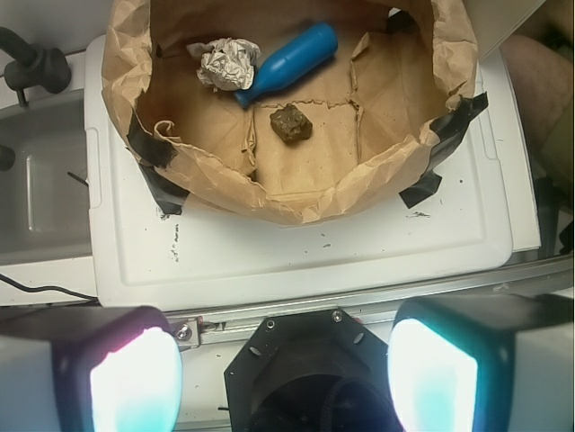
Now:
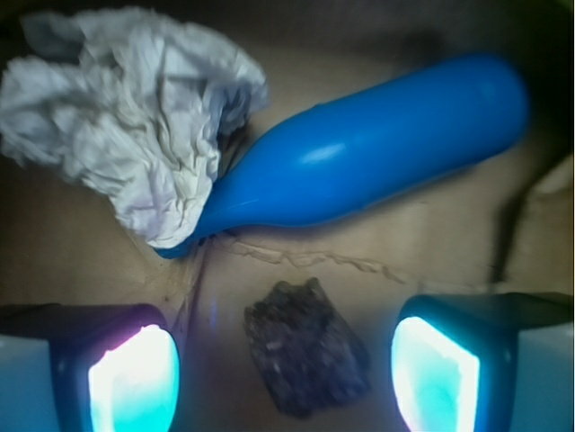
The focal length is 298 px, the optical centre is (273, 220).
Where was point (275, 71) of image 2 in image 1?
[260, 48]
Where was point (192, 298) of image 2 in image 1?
[252, 123]
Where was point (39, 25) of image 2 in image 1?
[194, 47]
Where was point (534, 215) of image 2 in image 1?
[359, 67]
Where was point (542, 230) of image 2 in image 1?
[365, 72]
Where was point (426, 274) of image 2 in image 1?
[328, 99]
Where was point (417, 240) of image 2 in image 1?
[322, 89]
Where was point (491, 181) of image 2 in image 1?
[345, 63]
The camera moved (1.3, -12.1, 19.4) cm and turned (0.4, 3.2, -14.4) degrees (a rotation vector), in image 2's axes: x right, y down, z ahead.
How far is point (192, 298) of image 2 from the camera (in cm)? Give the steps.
In image 1: (252, 123)
Lens distortion: small
Without the rotation = (252, 123) rotated by (-0.4, -3.2, 14.4) degrees = (260, 121)
Parallax in y = 121 - 298 = -177 px
Pixels from centre = 121 - 220 = -99 px
Depth = (focal length · move down - pixels from centre · move ahead) / parallax = (298 · (-12.1) - (-99) · 19.4) / (-177) = (-3605.8 - (-1920.6)) / (-177) = -1685.2 / (-177) = 9.5 cm
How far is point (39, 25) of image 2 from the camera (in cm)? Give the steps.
In image 1: (194, 47)
Lens distortion: too large to triangulate
Depth ≈ 6.5 cm
